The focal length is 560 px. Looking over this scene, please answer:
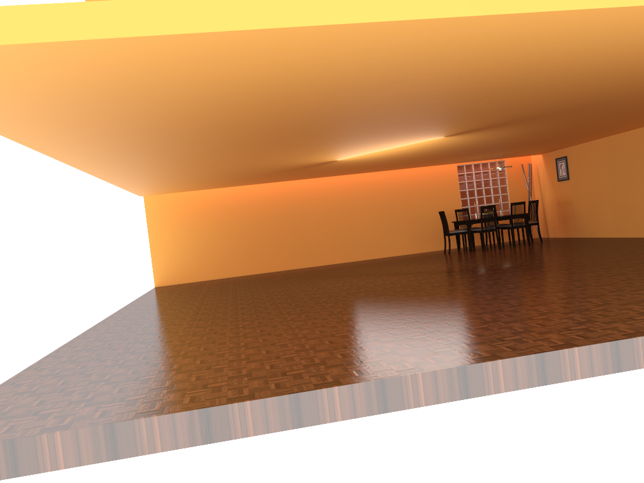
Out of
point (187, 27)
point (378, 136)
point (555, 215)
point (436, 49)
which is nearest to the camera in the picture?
point (187, 27)

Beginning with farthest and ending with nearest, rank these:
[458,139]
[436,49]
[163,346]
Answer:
[458,139], [163,346], [436,49]

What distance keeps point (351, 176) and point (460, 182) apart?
2337 mm

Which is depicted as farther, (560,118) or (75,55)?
(560,118)

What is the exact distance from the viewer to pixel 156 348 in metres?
4.22

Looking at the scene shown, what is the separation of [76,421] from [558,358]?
238 cm

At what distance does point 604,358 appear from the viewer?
288cm

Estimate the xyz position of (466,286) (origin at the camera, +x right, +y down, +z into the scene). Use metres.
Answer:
(1.46, 0.45, 5.62)

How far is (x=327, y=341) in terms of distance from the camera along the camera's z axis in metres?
3.75

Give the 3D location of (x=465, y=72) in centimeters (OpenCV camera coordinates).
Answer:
(100, -117, 388)

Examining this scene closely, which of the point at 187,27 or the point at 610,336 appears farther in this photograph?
the point at 610,336

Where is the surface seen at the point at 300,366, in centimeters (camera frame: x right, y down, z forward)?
(-12, 70, 313)

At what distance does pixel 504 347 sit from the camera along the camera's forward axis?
3.03 m

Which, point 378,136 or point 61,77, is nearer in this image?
point 61,77

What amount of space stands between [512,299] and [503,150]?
5.73 m

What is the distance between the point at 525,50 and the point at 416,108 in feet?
5.01

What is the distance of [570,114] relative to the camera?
642 centimetres

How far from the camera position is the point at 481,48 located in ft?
11.0

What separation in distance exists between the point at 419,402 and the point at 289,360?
0.90m

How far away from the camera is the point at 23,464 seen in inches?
96.4

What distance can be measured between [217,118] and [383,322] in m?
2.05

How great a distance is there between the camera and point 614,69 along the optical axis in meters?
4.33

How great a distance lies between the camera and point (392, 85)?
4011 millimetres
